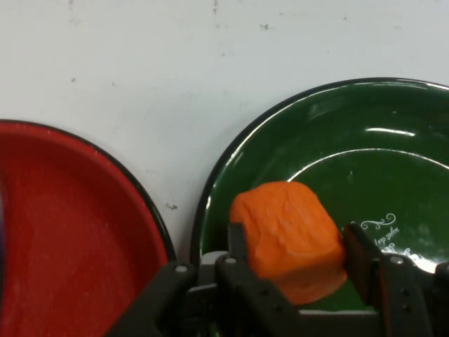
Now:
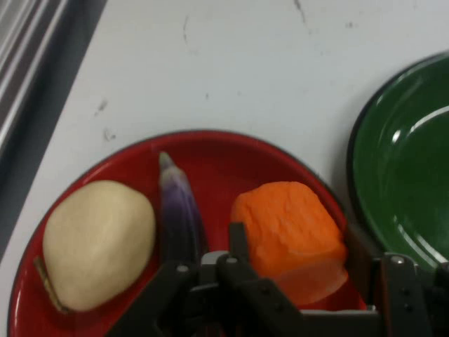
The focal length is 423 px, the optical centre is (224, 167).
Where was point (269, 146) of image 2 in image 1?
[111, 162]
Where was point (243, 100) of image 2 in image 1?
[115, 95]
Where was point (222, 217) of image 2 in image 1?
[39, 243]
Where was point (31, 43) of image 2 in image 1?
out of view
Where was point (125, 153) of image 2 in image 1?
out of view
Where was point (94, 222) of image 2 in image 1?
out of view
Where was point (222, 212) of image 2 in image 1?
[41, 236]
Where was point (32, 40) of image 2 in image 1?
out of view
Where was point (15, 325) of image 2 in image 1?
out of view
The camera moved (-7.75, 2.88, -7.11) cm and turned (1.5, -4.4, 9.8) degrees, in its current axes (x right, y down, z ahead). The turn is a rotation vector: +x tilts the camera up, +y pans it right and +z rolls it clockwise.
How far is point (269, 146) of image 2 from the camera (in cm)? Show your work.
Match in image 1: (111, 162)
Lens distortion: small
Corrected for the turn = (111, 162) rotated by (-1.5, 4.4, -9.8) degrees = (147, 189)
Shift in x = 147 − 269 = -122 px
Pixels from centre = 147 − 224 = -77 px
Depth = (focal length × move right − pixels from centre × move ahead) / shift = (423 × (-7.75) − (-77) × (-7.11)) / (-122) = (-3278.25 − 547.47) / (-122) = -3825.72 / (-122) = 31.4 cm
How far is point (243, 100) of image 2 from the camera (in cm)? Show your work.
Match in image 1: (115, 95)
Lens distortion: small
Corrected for the turn = (115, 95) rotated by (-1.5, 4.4, -9.8) degrees = (140, 124)
Shift in x = 140 − 243 = -103 px
Pixels from centre = 140 − 224 = -84 px
Depth = (focal length × move right − pixels from centre × move ahead) / shift = (423 × (-7.75) − (-84) × (-7.11)) / (-103) = (-3278.25 − 597.24) / (-103) = -3875.49 / (-103) = 37.6 cm
